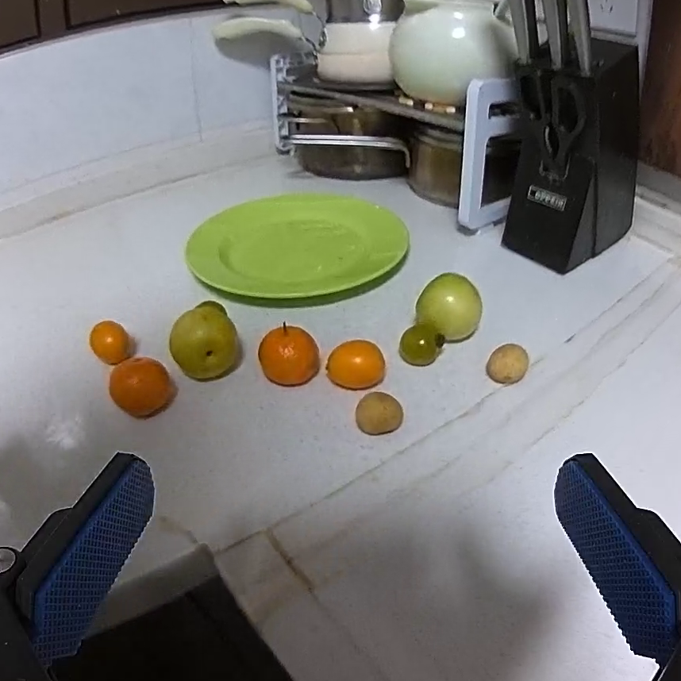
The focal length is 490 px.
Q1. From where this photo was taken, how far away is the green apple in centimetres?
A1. roughly 34.6cm

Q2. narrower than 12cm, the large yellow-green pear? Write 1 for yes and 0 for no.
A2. 1

